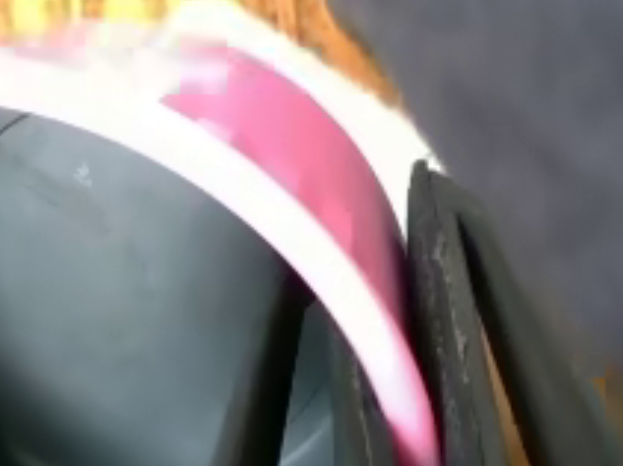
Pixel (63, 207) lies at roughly one hundred eleven millimetres from the camera.
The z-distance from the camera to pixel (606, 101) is one hundred seventy-four millimetres.
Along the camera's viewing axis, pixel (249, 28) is two hundred forty millimetres out.
